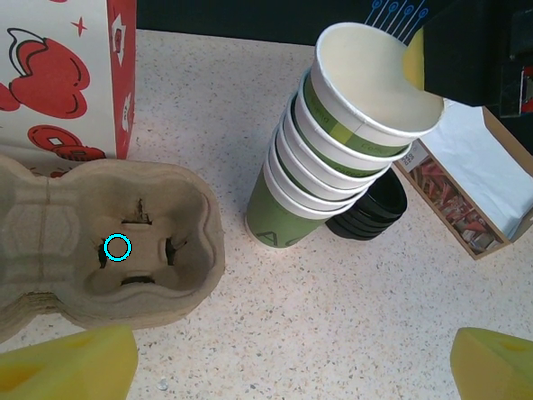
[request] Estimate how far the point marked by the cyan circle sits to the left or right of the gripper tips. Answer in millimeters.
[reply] Left by 126 mm.
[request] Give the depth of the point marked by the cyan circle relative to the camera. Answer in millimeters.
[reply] 249 mm.
